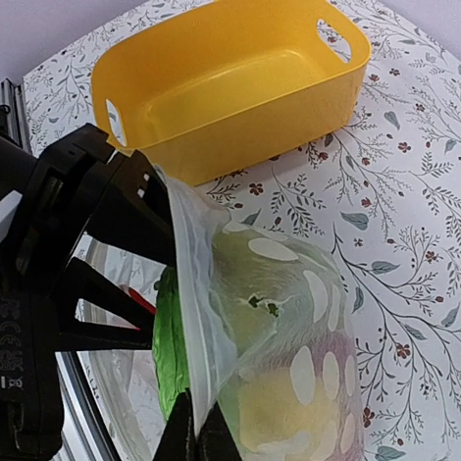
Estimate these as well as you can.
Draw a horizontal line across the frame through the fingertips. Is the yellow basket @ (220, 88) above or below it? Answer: Above
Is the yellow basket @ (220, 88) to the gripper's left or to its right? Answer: right
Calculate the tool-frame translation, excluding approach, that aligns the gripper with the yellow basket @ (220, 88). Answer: Right by 4.2 centimetres, up by 8.4 centimetres
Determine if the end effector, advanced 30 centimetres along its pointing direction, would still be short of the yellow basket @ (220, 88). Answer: Yes
